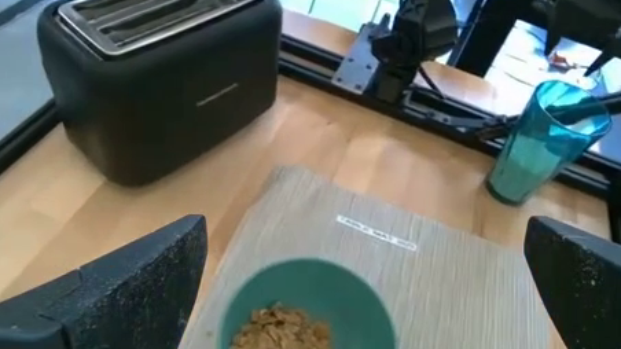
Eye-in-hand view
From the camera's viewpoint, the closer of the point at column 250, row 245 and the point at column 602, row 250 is the point at column 602, row 250.
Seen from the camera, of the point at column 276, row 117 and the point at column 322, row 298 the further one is the point at column 276, row 117.
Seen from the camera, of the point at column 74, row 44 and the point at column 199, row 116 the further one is the point at column 199, row 116.
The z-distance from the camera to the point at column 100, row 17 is 424 mm.
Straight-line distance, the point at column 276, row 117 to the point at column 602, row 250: 567 mm.
